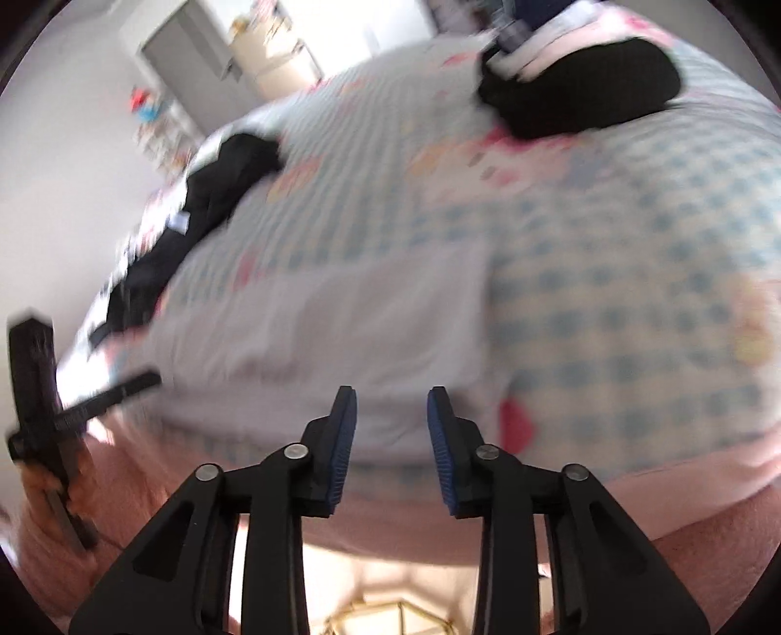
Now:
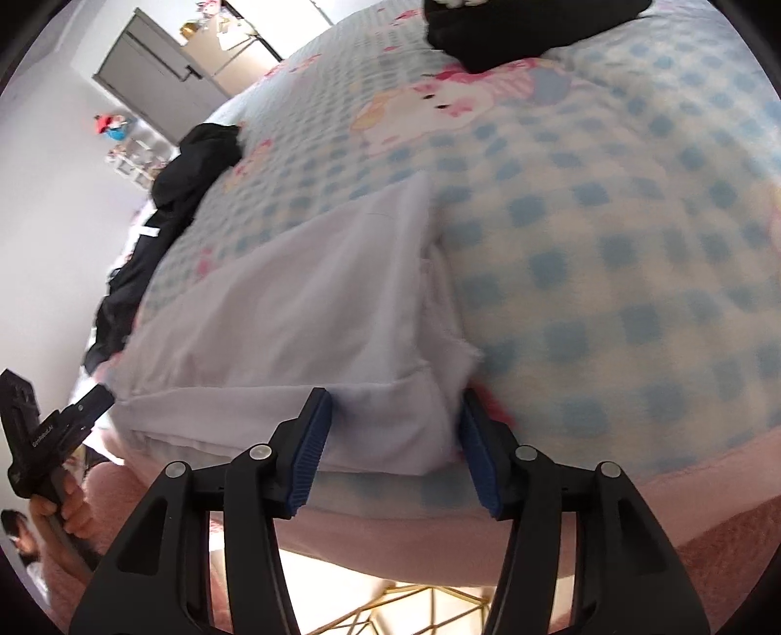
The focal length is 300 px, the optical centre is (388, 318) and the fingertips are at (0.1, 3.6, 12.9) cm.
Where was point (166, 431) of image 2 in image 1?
[201, 420]
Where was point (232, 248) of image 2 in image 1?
[283, 260]
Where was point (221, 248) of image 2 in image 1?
[270, 258]
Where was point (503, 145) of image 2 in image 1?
[541, 223]
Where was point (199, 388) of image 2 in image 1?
[258, 384]
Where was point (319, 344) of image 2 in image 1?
[393, 359]
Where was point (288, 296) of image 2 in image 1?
[363, 316]
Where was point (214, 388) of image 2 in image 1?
[277, 384]
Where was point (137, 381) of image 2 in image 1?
[171, 369]
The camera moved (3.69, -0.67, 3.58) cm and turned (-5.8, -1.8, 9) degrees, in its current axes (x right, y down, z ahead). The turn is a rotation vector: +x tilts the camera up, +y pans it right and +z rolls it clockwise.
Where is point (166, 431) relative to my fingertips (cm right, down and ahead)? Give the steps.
In image 1: (201, 420)
Lens distortion: too large to triangulate
Depth by eye ≈ 16.5 cm
Right of the camera ≈ -16.4 cm
Down from the camera ≈ 8.3 cm
Offset = (right, down, depth) − fingertips = (-16.4, 8.3, 16.5) − (0.1, 3.6, 12.9) = (-16.5, 4.7, 3.6) cm
Would closing now pinch that exact spot? no
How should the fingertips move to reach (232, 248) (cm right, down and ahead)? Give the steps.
In image 1: (283, 260)
Lens distortion: too large to triangulate
Depth by eye ≈ 24.5 cm
Right of the camera ≈ -14.4 cm
Down from the camera ≈ -6.4 cm
Offset = (right, down, depth) − fingertips = (-14.4, -6.4, 24.5) − (0.1, 3.6, 12.9) = (-14.5, -10.0, 11.6) cm
Would closing now pinch that exact spot? no
